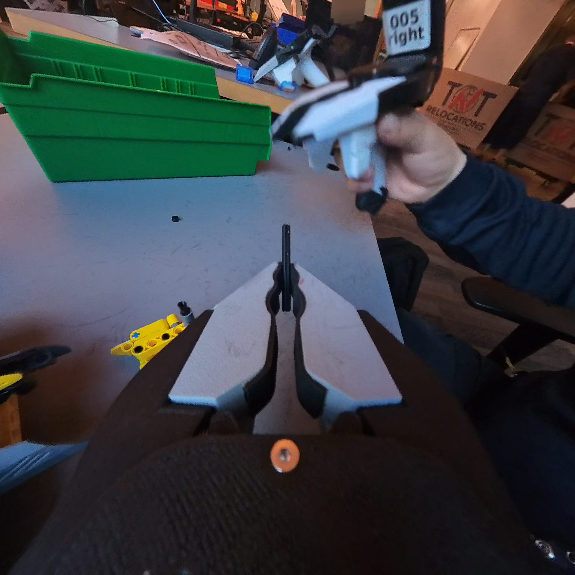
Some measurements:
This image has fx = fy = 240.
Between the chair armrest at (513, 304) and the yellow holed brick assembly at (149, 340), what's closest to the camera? the yellow holed brick assembly
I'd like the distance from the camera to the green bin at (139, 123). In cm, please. 28 centimetres
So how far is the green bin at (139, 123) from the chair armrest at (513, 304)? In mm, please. 590 millimetres
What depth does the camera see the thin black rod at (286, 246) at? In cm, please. 12 centimetres
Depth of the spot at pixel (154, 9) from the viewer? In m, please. 0.77 metres
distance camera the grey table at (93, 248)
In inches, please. 9 inches
